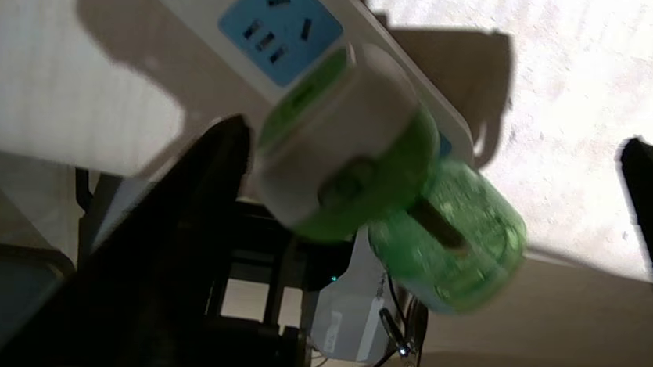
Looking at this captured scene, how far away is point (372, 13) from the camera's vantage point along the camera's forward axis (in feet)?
0.707

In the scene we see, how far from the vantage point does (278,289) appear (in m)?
0.879

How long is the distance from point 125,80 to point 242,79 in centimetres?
5.2

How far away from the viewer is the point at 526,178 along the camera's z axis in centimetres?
25.2

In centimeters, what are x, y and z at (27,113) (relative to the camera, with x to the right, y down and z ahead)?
(-13.5, -3.3, 24.7)

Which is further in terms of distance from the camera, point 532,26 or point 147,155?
point 147,155

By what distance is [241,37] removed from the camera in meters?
0.213

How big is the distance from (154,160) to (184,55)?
5.6cm

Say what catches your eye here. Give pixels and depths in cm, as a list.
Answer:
- strip (257,13): 20.8 cm

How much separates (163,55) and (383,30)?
98 millimetres

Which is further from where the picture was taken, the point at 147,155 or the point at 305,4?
the point at 147,155

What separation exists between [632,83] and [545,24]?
0.177 ft

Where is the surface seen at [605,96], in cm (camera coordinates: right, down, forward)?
(13.4, -4.2, 22.5)

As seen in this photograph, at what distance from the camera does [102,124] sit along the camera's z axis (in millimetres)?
251

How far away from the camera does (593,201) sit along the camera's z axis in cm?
25.6

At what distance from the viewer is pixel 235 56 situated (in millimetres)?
217

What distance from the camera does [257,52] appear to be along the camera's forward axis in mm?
215
